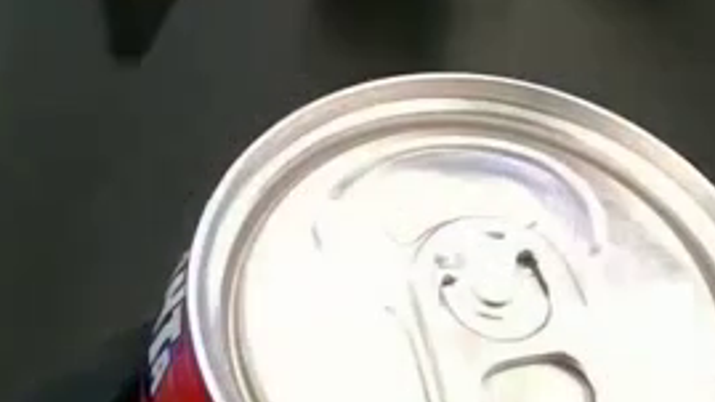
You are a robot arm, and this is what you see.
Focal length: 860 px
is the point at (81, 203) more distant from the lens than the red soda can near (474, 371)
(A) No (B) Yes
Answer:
B
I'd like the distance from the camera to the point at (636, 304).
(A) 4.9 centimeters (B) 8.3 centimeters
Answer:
B
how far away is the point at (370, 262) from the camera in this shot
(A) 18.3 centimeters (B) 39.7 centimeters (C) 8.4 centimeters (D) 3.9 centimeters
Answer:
C
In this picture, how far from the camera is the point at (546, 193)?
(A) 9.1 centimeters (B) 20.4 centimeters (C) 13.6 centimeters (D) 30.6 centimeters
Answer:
A
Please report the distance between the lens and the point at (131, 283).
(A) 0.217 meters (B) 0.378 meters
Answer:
B
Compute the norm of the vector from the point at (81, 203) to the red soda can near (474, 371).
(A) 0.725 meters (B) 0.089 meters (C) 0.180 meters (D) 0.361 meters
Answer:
D
